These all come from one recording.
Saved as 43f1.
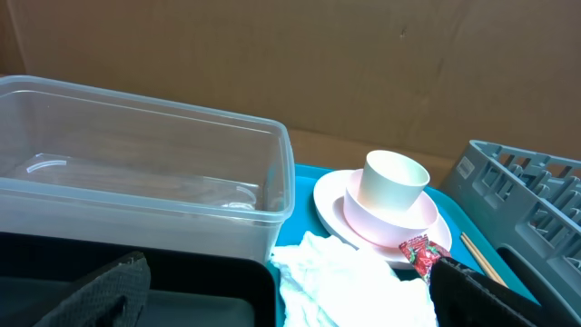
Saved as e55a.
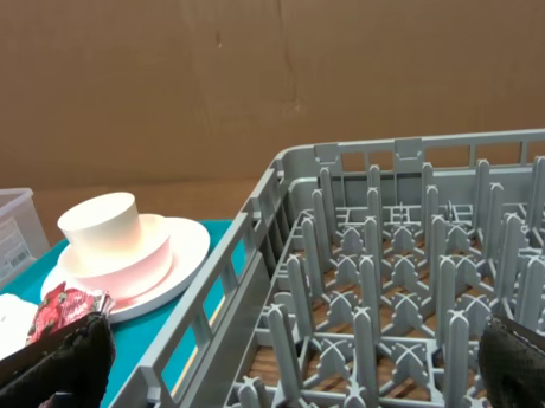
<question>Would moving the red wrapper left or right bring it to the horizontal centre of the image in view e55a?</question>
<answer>Right.</answer>
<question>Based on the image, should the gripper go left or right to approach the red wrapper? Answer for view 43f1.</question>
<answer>Right.</answer>
